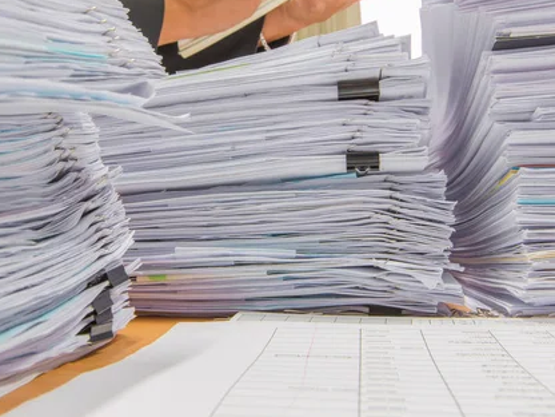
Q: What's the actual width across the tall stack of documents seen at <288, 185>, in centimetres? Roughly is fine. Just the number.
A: 27
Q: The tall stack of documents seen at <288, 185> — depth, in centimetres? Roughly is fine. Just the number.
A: 66
